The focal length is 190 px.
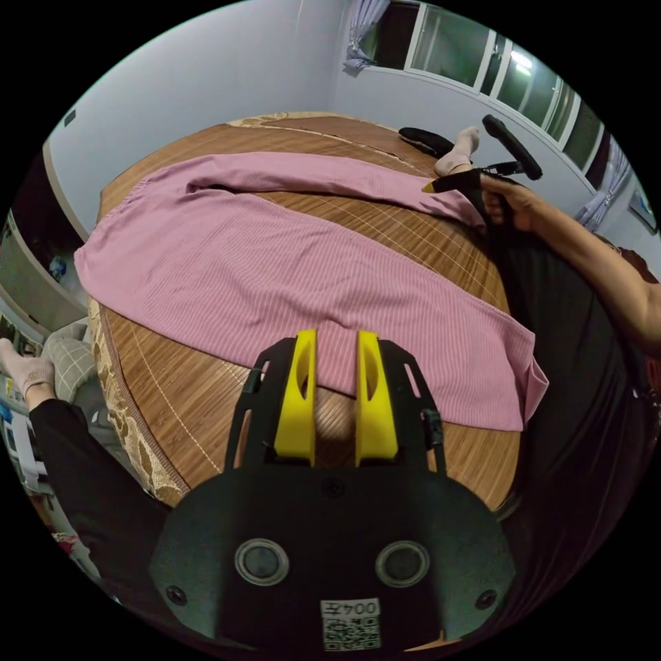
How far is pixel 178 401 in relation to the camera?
0.153 m

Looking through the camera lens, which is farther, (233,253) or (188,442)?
(233,253)

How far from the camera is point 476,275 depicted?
0.943 feet

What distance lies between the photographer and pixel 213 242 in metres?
0.232

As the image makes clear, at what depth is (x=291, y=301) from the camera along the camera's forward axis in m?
0.201

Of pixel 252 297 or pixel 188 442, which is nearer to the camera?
pixel 188 442

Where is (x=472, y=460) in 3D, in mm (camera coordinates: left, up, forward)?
(-167, -148, 169)

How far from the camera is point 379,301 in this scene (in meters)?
0.215

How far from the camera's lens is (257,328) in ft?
0.639

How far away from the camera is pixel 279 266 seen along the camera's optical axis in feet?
0.742

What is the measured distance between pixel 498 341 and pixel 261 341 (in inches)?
12.83

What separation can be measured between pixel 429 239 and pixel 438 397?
0.275 metres

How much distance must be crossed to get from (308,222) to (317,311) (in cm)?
16.3

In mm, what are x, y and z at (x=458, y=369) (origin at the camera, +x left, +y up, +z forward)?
(-149, -38, 201)

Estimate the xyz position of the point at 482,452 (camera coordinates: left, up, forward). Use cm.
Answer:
(-18.6, -14.3, 17.5)

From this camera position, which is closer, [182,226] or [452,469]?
[452,469]

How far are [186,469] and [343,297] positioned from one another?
0.801 feet

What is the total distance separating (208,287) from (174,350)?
0.085 meters

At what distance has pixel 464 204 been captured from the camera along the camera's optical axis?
345 millimetres

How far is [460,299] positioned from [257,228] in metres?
0.319

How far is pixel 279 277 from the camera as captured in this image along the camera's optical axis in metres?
0.219
